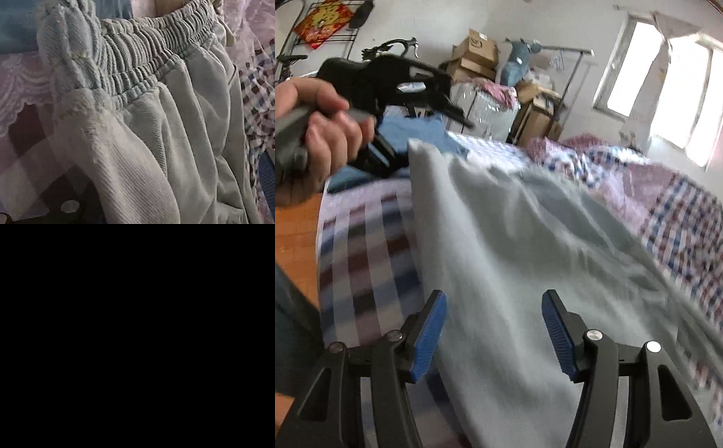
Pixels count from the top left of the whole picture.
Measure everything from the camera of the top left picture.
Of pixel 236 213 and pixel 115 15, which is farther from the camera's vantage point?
pixel 236 213

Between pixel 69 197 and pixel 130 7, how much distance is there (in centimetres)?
15.8

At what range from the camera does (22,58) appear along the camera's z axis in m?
0.138

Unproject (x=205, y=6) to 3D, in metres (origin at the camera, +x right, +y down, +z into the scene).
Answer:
(0.083, -0.135, 0.305)

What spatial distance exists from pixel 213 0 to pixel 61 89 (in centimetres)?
39.0

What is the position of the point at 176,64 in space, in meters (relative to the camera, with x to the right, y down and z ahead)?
(0.032, -0.039, 0.211)

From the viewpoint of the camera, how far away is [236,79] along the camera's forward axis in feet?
1.159

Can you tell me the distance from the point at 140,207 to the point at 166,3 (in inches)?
11.72

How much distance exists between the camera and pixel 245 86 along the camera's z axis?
0.706m

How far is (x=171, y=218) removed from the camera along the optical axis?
0.092 m

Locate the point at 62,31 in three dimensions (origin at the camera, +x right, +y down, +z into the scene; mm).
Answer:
(-28, -28, 88)

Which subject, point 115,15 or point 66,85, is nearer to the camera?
point 66,85

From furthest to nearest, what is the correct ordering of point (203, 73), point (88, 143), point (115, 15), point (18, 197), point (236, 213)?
1. point (236, 213)
2. point (203, 73)
3. point (115, 15)
4. point (18, 197)
5. point (88, 143)

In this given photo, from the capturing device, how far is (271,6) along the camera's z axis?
2.433 feet

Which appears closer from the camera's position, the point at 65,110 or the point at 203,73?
the point at 65,110

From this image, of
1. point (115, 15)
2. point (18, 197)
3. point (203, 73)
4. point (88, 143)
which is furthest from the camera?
point (203, 73)

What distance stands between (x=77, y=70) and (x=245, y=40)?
70.1 cm

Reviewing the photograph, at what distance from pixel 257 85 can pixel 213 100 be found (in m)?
0.557

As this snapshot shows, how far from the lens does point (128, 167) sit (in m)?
0.089

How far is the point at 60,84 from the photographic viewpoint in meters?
0.086

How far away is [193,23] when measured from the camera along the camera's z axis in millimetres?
274

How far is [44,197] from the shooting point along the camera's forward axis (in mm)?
146

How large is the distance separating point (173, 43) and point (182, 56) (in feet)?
0.063
